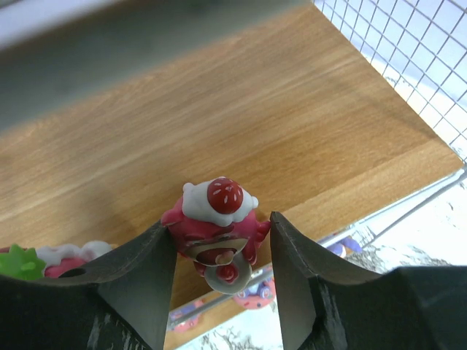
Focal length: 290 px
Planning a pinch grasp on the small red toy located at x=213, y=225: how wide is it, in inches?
1.9 inches
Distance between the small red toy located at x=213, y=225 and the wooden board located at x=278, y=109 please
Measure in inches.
4.1 inches
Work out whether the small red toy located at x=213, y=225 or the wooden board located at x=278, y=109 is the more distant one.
the wooden board
